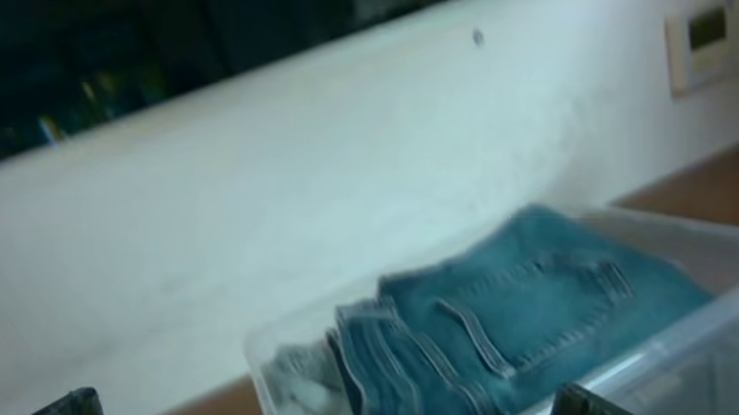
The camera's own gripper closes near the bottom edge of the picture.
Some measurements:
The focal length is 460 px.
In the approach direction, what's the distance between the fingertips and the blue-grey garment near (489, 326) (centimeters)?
Approximately 25.4 cm.
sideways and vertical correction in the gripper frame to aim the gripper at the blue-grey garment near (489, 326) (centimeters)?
13.6 cm to the right, 16.3 cm down.
